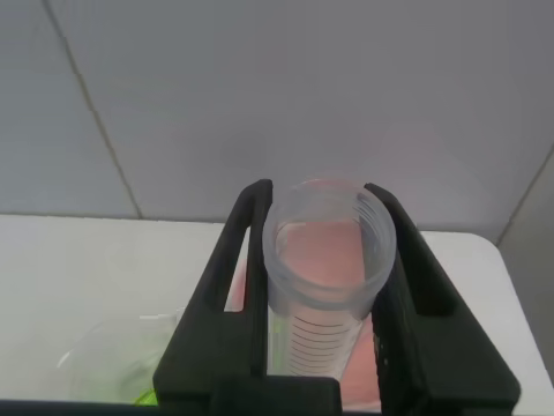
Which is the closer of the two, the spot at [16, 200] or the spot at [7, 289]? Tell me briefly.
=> The spot at [7, 289] is in front.
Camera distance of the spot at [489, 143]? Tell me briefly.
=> Close to 12.6 inches.
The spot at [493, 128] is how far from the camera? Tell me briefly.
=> Roughly 12.2 inches.
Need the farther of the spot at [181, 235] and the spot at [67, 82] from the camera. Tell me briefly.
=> Probably the spot at [181, 235].
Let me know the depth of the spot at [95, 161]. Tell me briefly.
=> Estimated at 14.6 inches.
